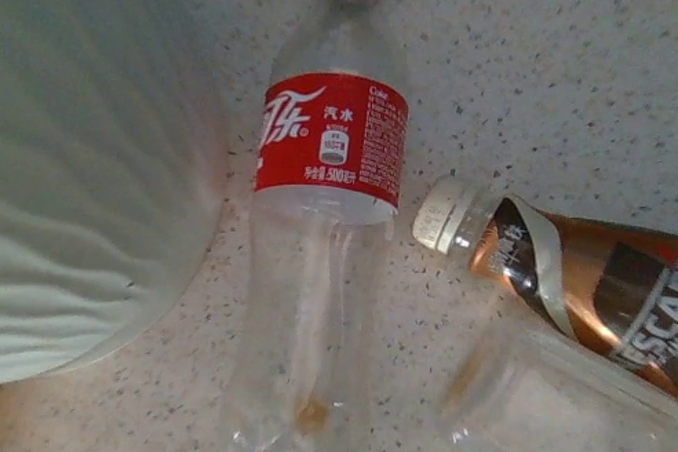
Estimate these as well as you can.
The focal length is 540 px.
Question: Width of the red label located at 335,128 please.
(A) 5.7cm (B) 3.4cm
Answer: (A) 5.7cm

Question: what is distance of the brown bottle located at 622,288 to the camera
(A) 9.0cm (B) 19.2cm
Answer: (B) 19.2cm

